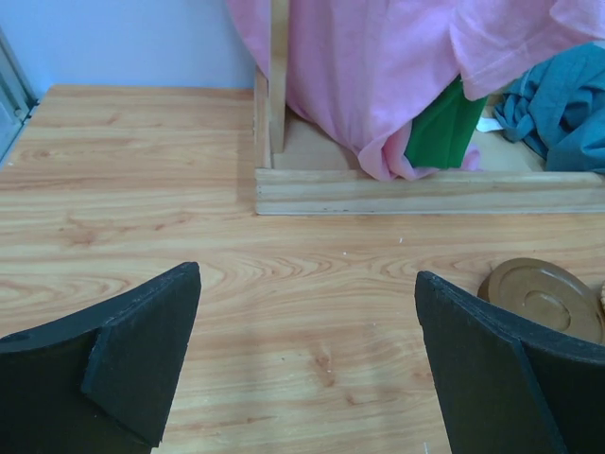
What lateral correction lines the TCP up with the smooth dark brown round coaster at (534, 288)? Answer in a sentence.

The arm's lateral step to align the jaws with the smooth dark brown round coaster at (534, 288) is 20.7 centimeters to the right.

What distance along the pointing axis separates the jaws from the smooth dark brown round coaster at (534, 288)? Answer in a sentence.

The gripper's remaining advance to be level with the smooth dark brown round coaster at (534, 288) is 9.8 centimeters.

